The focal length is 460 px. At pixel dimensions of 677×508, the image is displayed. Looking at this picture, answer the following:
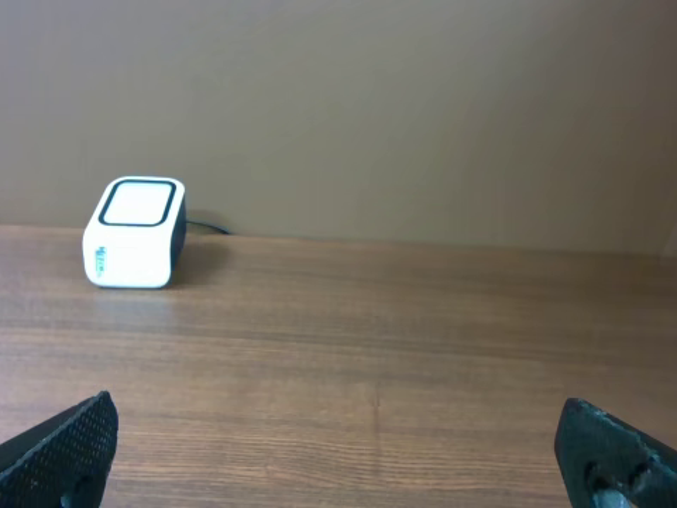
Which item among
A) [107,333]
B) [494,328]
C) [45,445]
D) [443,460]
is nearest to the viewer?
[45,445]

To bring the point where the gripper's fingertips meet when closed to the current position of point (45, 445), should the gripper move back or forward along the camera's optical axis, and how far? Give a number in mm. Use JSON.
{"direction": "back", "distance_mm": 22}

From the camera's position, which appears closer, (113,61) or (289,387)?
(289,387)

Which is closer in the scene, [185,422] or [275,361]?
[185,422]

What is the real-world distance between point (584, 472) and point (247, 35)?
554 mm

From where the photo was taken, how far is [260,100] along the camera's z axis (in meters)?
0.561

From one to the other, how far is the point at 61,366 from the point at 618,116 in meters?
0.677

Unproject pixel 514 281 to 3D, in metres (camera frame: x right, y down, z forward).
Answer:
(0.215, 0.034, 0.559)

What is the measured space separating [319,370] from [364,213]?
11.42 inches

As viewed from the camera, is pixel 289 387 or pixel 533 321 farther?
pixel 533 321

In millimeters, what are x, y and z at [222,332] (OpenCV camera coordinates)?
(-109, 73, 427)

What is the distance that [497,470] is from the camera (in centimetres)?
30.8

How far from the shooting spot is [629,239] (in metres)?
0.656

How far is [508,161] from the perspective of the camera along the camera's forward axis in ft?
1.979

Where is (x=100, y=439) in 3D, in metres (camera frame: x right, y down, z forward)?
(-0.046, 0.036, 0.089)

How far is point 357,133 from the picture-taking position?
58.2cm

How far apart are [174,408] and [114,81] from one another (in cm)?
41.1

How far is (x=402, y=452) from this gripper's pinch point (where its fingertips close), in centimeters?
24.8

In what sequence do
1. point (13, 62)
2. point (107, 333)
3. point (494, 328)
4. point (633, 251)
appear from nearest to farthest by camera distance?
point (107, 333), point (494, 328), point (13, 62), point (633, 251)

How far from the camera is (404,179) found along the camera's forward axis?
60.9 cm

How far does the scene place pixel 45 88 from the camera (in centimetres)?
54.6

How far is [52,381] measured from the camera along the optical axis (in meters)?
0.354

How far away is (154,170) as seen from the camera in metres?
0.593

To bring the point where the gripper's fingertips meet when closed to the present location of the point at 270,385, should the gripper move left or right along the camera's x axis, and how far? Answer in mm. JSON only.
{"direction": "left", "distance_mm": 54}

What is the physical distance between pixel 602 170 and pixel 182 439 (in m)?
0.601

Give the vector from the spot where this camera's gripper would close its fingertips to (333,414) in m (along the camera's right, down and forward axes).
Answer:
(-0.003, 0.086, 0.249)

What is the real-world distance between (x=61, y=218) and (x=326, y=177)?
1.194 feet
